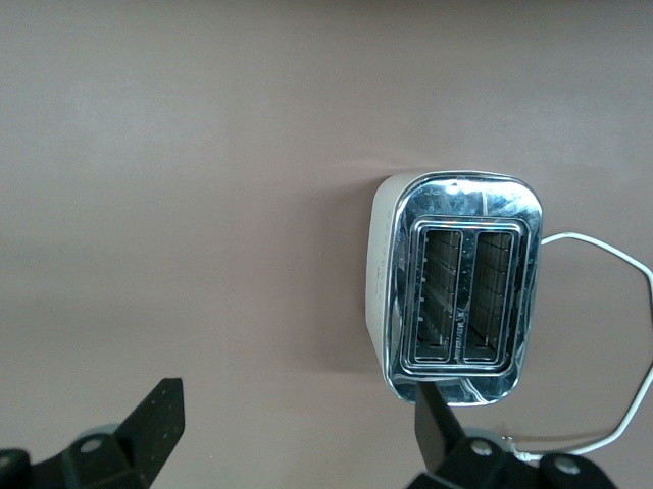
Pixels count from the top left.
Is point [362, 432] nearer the camera than point [392, 21], or is it the reverse?
The closer one is point [392, 21].
depth check: point [372, 268] vs the toaster at [454, 286], which is farther
It would be point [372, 268].
Report the point-to-point distance between point [475, 69] and the toaster at [454, 286].
The distance is about 317 millimetres.
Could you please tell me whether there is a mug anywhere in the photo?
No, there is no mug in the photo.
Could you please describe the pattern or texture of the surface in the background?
The surface looks plain and smooth, with no obvious pattern.
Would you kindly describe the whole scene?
A toaster with a shiny metallic top and pale sides is on a plain, light greyish-beige surface, with a white cord curving to its right. Two black gripper fingers reach in from the bottom edge of the photo.
